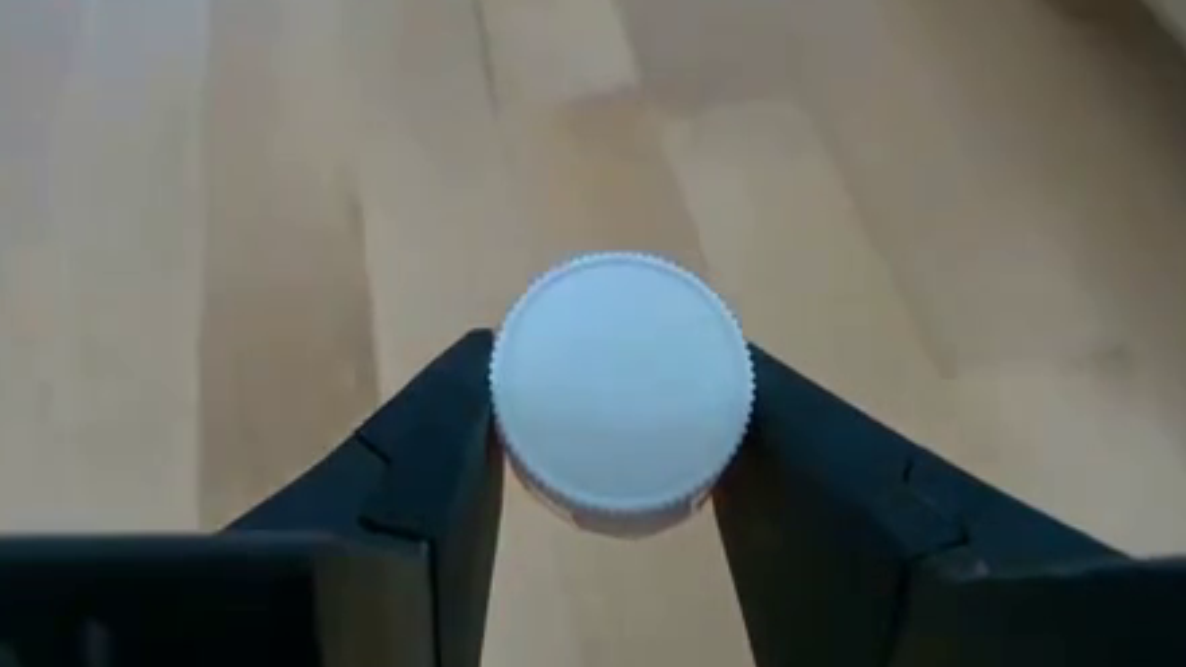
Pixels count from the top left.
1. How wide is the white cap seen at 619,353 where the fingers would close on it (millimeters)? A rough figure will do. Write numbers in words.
Twenty-six millimetres
